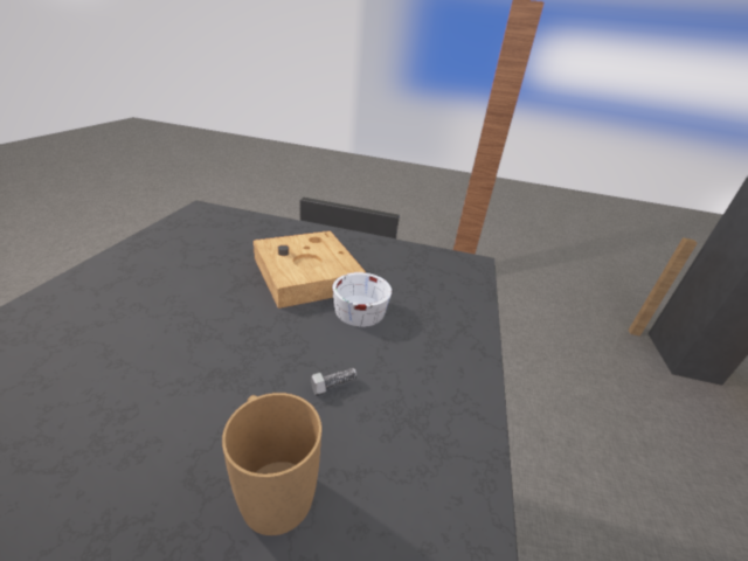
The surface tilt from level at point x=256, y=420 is 89°.
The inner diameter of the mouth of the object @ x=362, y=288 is 8.9 cm.
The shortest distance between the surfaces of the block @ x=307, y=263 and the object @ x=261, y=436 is 25.5 cm.
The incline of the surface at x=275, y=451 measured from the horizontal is 84°.
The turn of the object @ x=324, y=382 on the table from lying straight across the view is 27°.
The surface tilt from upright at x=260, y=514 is 4°.
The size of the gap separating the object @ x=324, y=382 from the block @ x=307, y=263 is 17.8 cm.
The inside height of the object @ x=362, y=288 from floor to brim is 4.3 cm.
